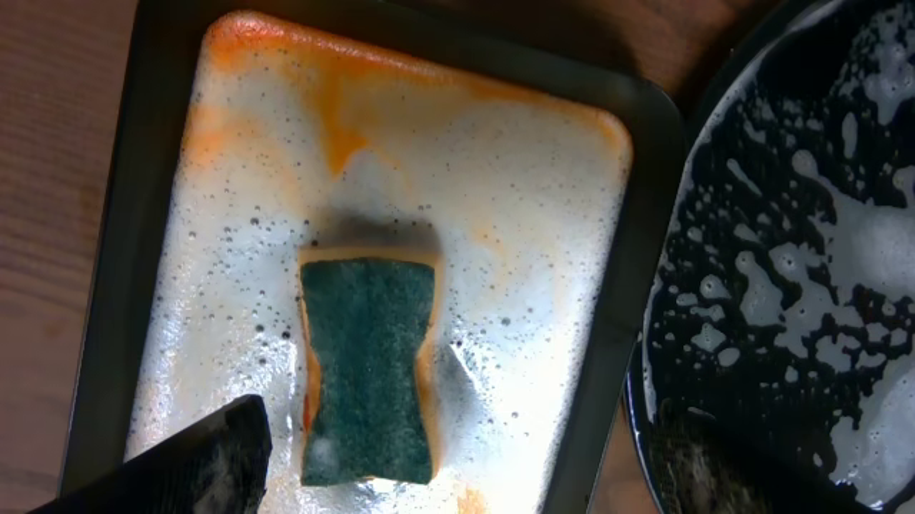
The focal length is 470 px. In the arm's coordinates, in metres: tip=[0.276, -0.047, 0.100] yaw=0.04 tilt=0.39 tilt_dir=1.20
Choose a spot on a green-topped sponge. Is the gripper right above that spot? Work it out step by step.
Green-topped sponge: at (366, 286)
Going straight down, the gripper lands at: (424, 328)
Gap right in the image ≈ -0.021 m
Gap up in the image ≈ 0.016 m
Image right, in the arm's axes = (cos(yaw), sin(yaw)) = (cos(0.04), sin(0.04)) = (0.999, 0.040)
Image up, in the arm's axes = (-sin(yaw), cos(yaw)) = (-0.040, 0.999)
Move = gap right × image right + gap up × image up = -0.021 × (0.999, 0.040) + 0.016 × (-0.040, 0.999) = (-0.022, 0.015) m
Target = tip + move = (0.276, -0.047) + (-0.022, 0.015) = (0.254, -0.032) m
Length of the move = √((-0.022)² + 0.015²) = 0.027 m
Lined up (within 0.02 m)? 0.027 ≥ 0.02, so no
